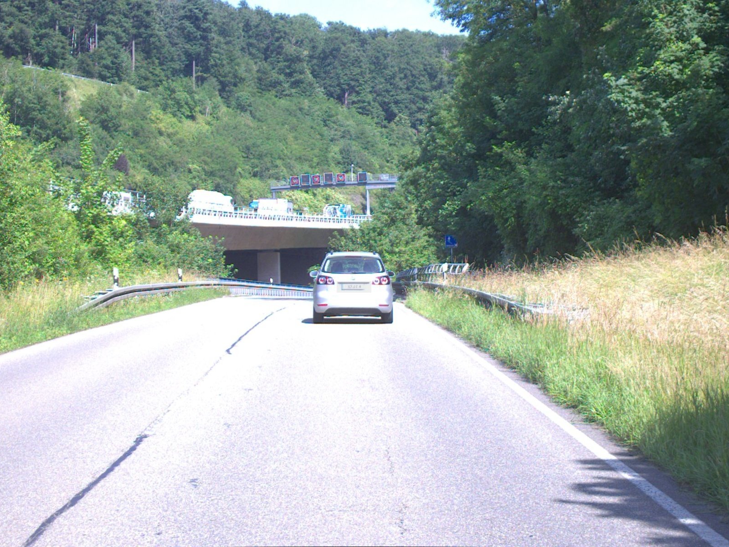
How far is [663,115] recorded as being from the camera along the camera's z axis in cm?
3589

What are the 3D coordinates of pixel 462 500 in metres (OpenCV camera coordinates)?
(0.60, 1.39, 9.63)

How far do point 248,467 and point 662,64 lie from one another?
29186 millimetres

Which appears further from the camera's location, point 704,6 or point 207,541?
point 704,6

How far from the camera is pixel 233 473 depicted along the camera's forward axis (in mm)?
10665

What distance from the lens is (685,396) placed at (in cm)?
1144

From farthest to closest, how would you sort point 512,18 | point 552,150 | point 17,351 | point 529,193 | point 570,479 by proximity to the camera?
1. point 512,18
2. point 552,150
3. point 529,193
4. point 17,351
5. point 570,479

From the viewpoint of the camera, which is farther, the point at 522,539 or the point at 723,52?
the point at 723,52

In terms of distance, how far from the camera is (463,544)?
8258 millimetres

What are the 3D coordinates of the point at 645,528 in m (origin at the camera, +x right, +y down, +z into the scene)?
(1.57, 1.42, 8.75)

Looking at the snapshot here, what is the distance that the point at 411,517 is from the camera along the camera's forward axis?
9.03 meters

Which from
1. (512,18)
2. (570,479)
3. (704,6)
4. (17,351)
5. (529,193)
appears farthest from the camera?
(512,18)

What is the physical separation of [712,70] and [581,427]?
21.7m

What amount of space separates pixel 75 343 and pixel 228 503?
16183mm

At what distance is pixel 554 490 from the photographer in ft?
33.2

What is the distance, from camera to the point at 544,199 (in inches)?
1986

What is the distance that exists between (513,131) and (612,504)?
182ft

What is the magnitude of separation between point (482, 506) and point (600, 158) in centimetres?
4248

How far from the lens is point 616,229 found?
1797 inches

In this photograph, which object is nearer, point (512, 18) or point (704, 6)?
point (704, 6)

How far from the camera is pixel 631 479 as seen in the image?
34.6 ft

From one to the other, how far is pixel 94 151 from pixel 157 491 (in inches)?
2120

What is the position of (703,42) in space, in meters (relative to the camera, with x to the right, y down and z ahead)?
(7.98, -5.41, 36.83)
